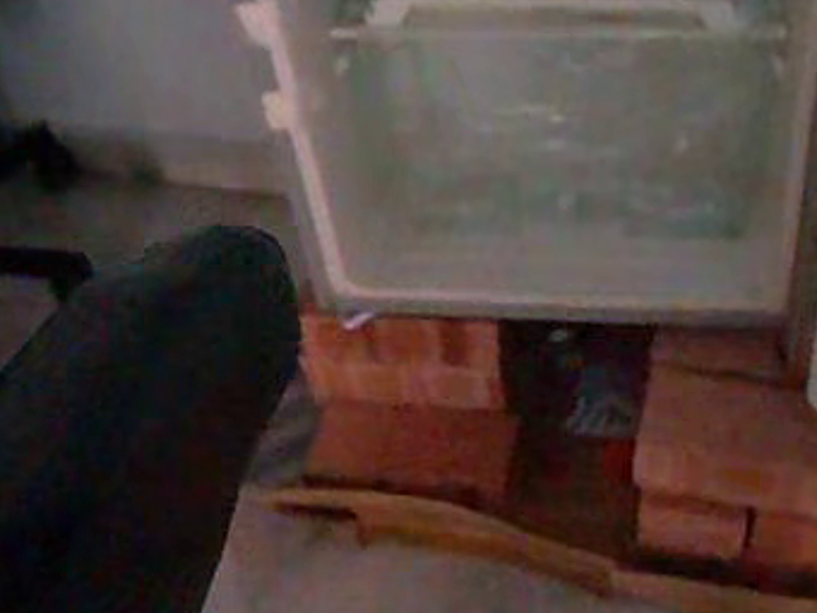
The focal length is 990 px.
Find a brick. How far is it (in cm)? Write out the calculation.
Location: (686, 527)
Opposite edges: (638, 520), (745, 537)
Span in the image = √((745 - 638)² + (537 - 520)²) = 108 px
Actual span ≈ 9.2 cm
Depth = focal length × actual span / span in the image = 990 × 9.2 / 108 = 84.3 cm
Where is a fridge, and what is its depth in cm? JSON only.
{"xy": [541, 8], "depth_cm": 79.5}
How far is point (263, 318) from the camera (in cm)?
9.6
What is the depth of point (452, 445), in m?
0.964
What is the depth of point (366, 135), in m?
0.893
